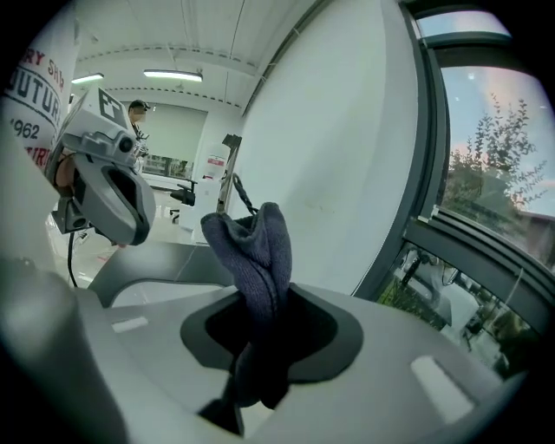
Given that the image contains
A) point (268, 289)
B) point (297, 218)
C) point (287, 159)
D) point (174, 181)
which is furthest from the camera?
point (174, 181)

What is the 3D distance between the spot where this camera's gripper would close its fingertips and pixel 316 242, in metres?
0.200

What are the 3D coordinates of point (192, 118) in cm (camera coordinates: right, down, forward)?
(-239.3, -295.0, 293.6)

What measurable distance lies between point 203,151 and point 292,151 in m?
3.888

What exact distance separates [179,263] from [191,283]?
0.086 metres

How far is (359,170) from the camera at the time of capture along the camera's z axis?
0.206 metres

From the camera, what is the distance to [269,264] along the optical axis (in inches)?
3.64

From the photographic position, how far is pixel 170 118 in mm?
2703

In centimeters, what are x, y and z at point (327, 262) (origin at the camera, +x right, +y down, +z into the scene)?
(10.7, 8.8, 24.4)

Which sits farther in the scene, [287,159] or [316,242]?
[287,159]

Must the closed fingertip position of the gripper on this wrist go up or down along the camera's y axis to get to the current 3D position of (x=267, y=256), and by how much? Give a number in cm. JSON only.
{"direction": "up", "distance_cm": 2.5}

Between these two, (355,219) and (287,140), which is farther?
(287,140)

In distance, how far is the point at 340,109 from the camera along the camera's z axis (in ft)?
0.830

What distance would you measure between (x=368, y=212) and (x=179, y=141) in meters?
4.753

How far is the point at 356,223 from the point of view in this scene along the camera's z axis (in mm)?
223

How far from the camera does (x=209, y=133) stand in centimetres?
315.1

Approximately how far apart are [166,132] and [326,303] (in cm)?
504.1

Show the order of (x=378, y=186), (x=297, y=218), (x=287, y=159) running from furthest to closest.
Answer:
(x=287, y=159) → (x=297, y=218) → (x=378, y=186)

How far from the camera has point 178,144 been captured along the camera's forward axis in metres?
3.126

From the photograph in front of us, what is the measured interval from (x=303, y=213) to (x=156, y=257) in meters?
0.462

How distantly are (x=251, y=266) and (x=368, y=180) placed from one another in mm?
236

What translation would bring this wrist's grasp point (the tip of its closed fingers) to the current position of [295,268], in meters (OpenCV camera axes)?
(0.062, 0.079, 0.222)

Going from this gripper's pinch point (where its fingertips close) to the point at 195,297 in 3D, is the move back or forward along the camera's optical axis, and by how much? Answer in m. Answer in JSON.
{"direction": "back", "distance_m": 0.038}

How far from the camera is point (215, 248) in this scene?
0.089 m

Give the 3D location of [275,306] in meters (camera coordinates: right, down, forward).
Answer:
(0.001, 0.066, 0.087)

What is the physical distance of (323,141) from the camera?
30.4cm

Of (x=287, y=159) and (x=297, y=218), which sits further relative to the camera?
(x=287, y=159)
